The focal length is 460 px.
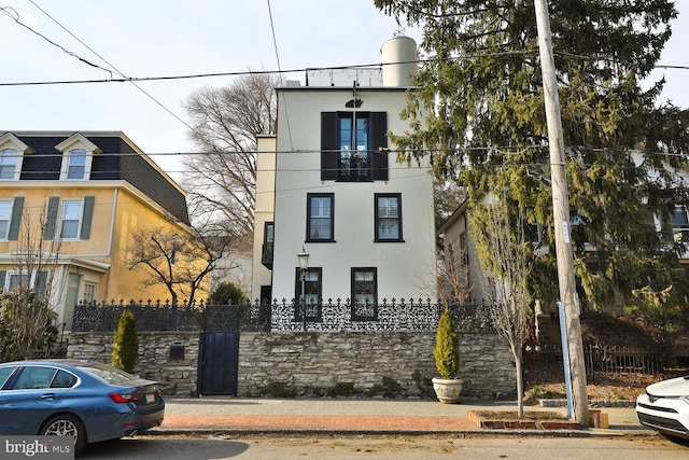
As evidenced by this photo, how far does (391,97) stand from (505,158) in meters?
6.10

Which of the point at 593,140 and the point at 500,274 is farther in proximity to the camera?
the point at 593,140

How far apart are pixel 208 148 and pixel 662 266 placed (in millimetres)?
25584

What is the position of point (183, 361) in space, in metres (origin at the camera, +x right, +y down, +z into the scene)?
(-4.39, 3.58, 12.49)

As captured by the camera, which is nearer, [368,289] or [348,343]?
[348,343]

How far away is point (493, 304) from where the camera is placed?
405 inches

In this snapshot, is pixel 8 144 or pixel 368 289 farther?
pixel 8 144

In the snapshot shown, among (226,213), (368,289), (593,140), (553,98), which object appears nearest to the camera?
(553,98)

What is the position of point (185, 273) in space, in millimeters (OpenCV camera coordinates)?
(-7963, 2160, 22969)

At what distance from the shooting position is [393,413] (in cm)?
1026

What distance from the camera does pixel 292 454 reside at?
7176 millimetres

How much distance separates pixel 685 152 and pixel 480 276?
632 centimetres

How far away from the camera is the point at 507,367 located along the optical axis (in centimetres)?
1226

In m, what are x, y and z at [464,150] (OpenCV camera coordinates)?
(3.54, -2.35, 13.49)

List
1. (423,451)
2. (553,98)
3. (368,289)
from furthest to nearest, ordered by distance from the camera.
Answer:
(368,289) > (553,98) > (423,451)

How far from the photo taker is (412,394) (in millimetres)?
12195

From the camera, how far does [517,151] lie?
1276cm

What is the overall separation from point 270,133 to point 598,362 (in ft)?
76.5

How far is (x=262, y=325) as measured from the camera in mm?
12789

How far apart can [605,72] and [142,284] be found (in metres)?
20.5

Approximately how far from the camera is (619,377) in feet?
40.8

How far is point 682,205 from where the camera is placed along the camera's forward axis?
508 inches

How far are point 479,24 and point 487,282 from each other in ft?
27.1
